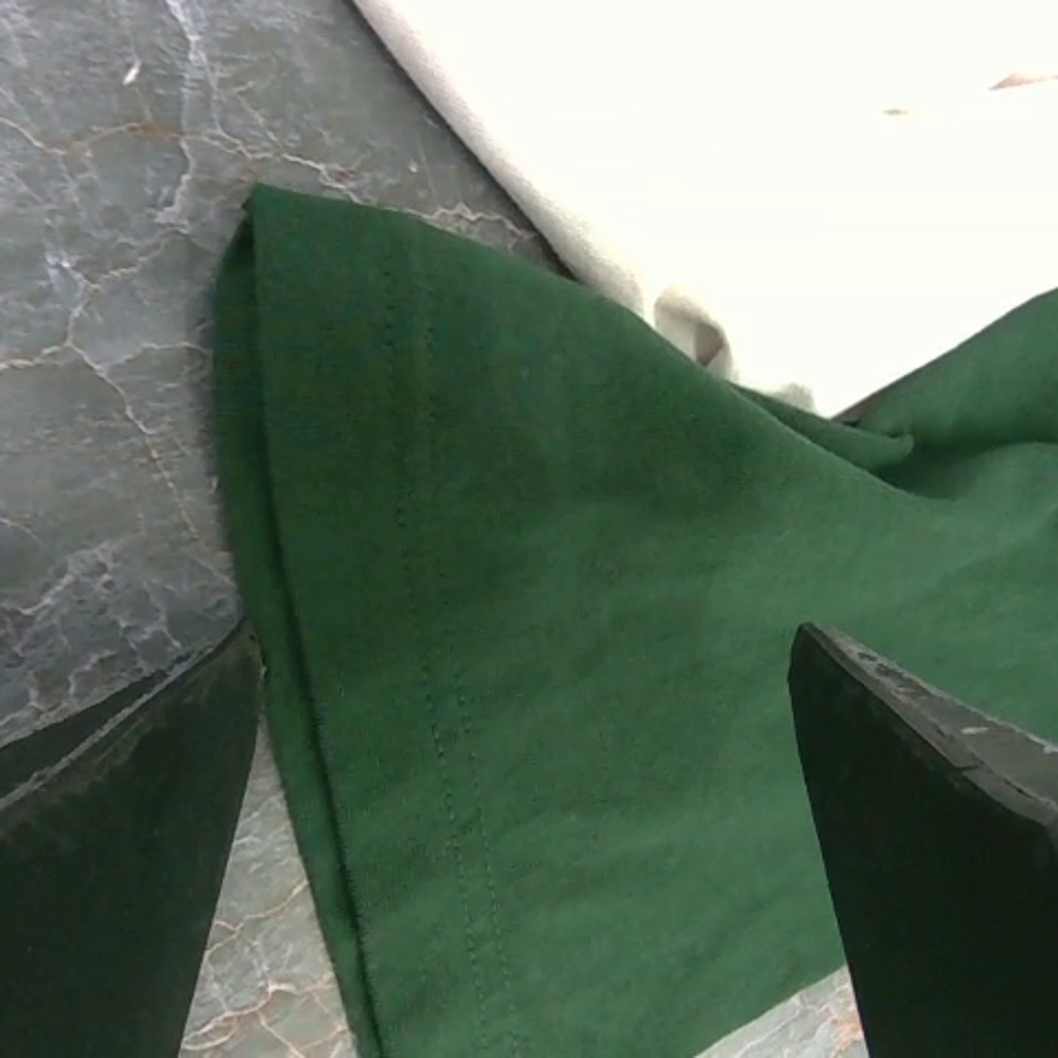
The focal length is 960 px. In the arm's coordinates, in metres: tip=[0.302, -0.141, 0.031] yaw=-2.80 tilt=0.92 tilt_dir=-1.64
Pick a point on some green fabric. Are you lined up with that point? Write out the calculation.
Green fabric: at (545, 527)
Going straight down, the gripper lands at: (475, 632)
Error right in the image: about 0.013 m
Error up in the image: about 0.018 m
Image right, in the arm's axes = (cos(yaw), sin(yaw)) = (cos(-2.80), sin(-2.80)) = (-0.942, -0.335)
Image up, in the arm's axes = (-sin(yaw), cos(yaw)) = (0.335, -0.942)
Move = error right * image right + error up * image up = 0.013 * (-0.942, -0.335) + 0.018 * (0.335, -0.942) = (-0.006, -0.021) m
New position = tip + move = (0.302, -0.141) + (-0.006, -0.021) = (0.296, -0.162) m
Length of the move = sqrt((-0.006)^2 + (-0.021)^2) = 0.022 m
Lined up (within 0.02 m)? 0.022 >= 0.02, so no
